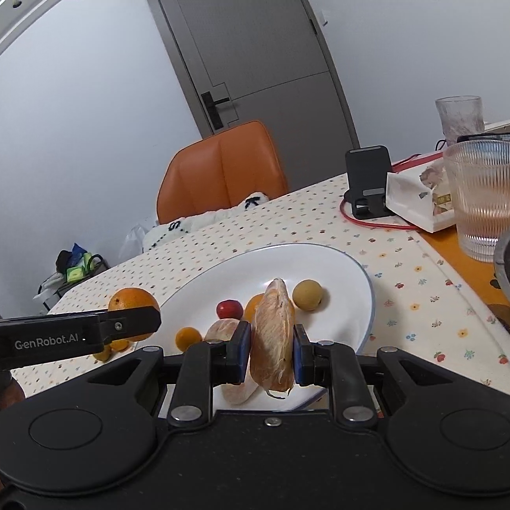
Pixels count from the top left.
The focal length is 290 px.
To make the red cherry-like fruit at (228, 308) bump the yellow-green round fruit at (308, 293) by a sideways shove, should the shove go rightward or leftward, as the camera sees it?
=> rightward
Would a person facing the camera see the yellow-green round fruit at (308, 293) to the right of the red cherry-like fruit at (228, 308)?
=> no
